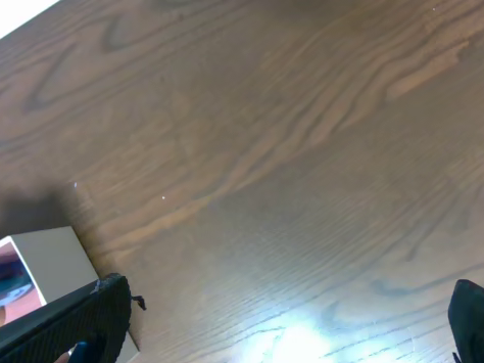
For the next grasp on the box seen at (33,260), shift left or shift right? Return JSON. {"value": "left"}
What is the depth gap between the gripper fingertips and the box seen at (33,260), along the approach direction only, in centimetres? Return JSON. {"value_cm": 21.5}
